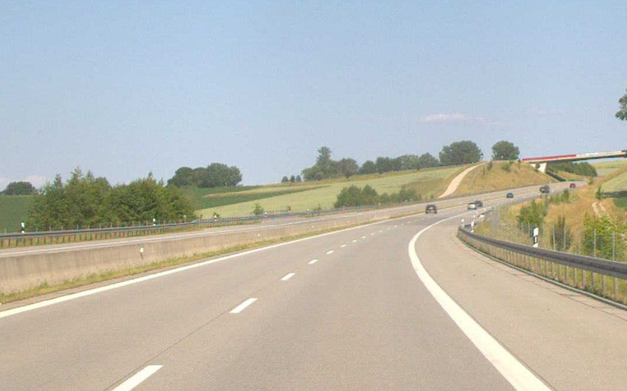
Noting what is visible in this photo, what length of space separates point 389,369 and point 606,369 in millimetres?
2287

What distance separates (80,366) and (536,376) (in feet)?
15.3

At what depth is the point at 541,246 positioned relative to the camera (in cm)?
6333

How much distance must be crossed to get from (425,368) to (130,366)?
3.03 meters

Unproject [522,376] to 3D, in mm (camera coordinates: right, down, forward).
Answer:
(2053, 1766, 19563)

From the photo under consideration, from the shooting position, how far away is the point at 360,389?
712 inches

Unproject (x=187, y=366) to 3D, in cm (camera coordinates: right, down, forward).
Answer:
(-130, 175, 2060)

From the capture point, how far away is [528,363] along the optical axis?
69.3 ft

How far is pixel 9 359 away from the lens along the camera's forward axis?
69.5 feet

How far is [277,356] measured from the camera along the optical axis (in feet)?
71.9

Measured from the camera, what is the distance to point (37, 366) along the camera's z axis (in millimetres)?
20311

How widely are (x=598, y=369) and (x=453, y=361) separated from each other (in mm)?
1816

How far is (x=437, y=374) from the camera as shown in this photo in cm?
1962

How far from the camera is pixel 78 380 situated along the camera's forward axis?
18.6 metres

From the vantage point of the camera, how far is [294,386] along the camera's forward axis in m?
18.3

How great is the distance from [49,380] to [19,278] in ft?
64.9

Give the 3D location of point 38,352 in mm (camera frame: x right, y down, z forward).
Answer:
(-3074, 1751, 22370)
